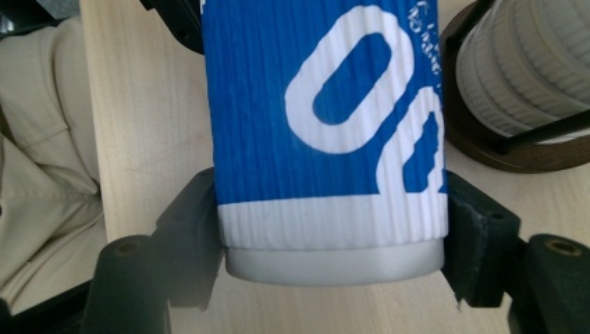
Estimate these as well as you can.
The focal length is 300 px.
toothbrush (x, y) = No toothbrush visible
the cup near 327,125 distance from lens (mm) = 62
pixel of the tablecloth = Tablecloth not found
